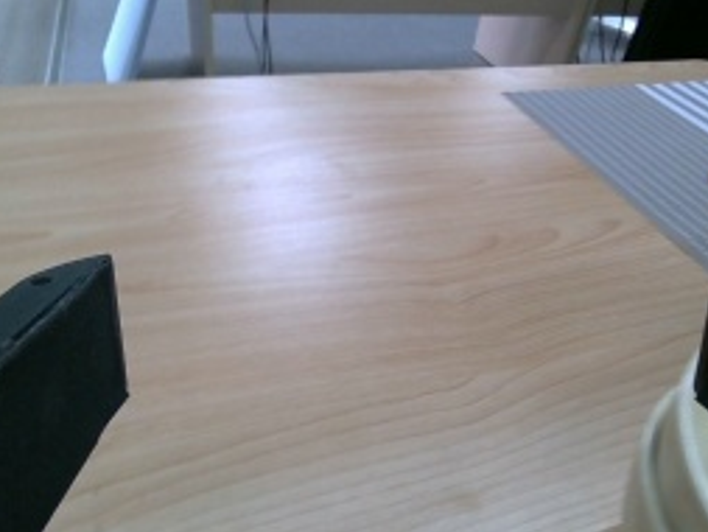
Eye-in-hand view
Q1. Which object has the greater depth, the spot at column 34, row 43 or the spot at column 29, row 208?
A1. spot at column 34, row 43

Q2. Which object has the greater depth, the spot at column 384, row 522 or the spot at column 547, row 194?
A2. spot at column 547, row 194

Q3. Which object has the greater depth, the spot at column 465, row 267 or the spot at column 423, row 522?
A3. spot at column 465, row 267

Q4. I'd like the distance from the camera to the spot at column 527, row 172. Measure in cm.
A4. 43.1

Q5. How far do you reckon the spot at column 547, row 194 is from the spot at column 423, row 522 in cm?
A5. 25.7

